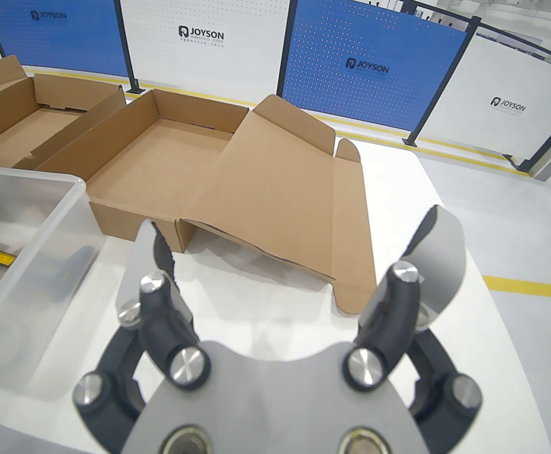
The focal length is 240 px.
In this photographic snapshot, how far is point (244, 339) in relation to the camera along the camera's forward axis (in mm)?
262

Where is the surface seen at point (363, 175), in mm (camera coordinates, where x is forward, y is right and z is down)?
(482, 185, -109)

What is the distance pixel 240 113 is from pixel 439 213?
0.470 metres

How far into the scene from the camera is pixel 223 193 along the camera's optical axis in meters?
0.304

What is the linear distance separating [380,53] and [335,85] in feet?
1.461

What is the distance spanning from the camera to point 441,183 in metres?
1.891

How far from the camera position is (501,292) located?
4.140 feet

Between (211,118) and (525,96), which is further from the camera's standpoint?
(525,96)

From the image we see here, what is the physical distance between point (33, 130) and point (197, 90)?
7.401 ft

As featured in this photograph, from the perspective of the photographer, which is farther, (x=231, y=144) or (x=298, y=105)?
(x=298, y=105)

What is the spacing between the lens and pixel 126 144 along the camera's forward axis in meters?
0.434

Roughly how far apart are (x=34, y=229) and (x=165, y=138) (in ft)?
0.874

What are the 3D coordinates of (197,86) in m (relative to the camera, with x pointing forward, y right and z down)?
(2.277, -0.800, -1.431)

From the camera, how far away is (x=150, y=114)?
0.479 meters

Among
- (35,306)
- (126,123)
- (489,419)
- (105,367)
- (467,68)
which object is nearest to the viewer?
(105,367)

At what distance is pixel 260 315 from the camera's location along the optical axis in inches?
11.01

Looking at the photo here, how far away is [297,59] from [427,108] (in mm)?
1349

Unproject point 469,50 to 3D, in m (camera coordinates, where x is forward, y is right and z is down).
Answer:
(1.694, 1.618, -1.466)

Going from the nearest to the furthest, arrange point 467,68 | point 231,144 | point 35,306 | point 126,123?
1. point 35,306
2. point 231,144
3. point 126,123
4. point 467,68

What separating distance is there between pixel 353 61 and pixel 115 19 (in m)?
2.167

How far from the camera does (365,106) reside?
2231mm

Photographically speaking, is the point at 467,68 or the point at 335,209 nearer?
the point at 335,209

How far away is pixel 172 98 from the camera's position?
1.549 ft
